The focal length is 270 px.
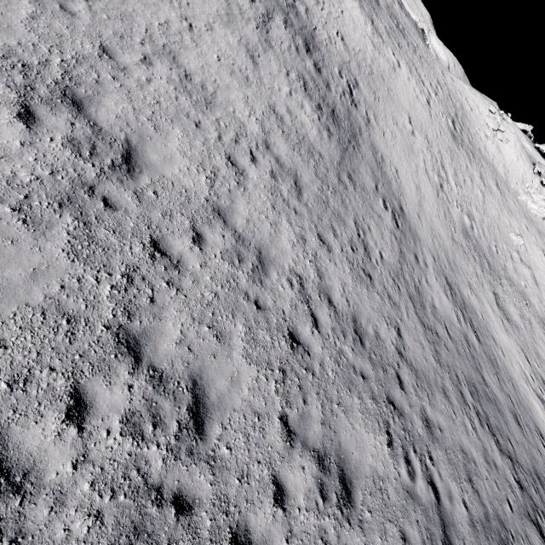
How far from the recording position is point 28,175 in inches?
203

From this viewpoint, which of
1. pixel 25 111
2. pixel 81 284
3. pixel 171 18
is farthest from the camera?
pixel 171 18

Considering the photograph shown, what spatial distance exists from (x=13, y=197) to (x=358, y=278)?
9.85 metres

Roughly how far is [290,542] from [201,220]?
7164 millimetres

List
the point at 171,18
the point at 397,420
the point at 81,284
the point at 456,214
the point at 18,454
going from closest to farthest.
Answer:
the point at 18,454 < the point at 81,284 < the point at 397,420 < the point at 171,18 < the point at 456,214

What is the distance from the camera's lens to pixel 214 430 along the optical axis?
17.3ft

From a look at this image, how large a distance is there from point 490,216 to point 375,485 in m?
28.5

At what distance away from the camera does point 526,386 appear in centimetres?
1681

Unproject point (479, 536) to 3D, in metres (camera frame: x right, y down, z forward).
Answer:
(6.38, 8.17, 8.42)

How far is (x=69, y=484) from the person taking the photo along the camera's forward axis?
153 inches

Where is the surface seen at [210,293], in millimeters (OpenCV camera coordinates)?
(-1459, 493, 6441)

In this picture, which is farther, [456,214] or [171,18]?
[456,214]

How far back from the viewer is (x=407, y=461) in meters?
7.96

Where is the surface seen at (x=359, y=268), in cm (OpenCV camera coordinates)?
(345, -15, 1077)

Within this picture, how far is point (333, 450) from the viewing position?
6.66 m

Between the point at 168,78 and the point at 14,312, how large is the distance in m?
7.75

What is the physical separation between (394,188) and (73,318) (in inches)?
652

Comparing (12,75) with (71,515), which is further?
(12,75)

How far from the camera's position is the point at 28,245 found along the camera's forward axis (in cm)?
472

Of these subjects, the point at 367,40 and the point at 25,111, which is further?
the point at 367,40

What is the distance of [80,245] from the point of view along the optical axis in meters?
5.20

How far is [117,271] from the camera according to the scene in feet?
17.7

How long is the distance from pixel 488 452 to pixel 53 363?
14.9 meters
